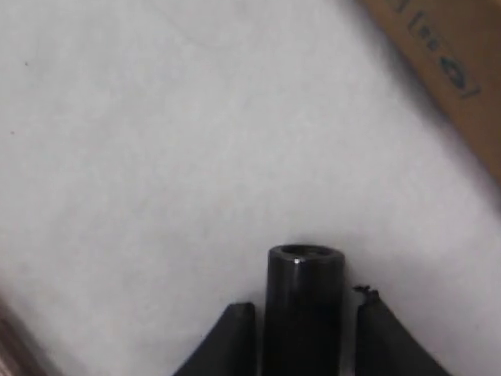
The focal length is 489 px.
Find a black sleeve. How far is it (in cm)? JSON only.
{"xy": [302, 338], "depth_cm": 11.0}
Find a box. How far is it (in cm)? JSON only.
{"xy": [477, 98], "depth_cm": 10.1}
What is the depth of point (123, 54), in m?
0.124
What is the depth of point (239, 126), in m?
0.127
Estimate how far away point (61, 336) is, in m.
0.128
